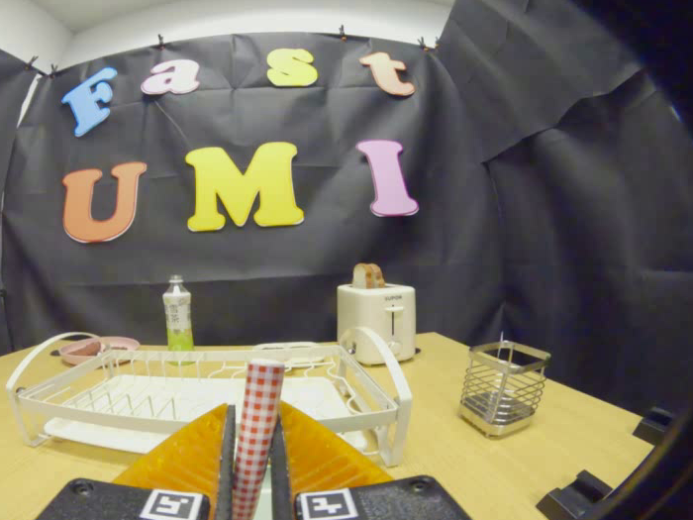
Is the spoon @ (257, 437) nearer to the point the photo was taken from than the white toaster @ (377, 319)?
Yes.
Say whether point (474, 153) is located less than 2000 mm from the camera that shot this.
Yes.
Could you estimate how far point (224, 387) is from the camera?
The camera is 42.3 cm from point (224, 387).
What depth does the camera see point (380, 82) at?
Estimated at 108.3 cm.
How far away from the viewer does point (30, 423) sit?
Depth: 18.9 cm.
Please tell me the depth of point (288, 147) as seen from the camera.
The camera is 95.5 cm from point (288, 147).
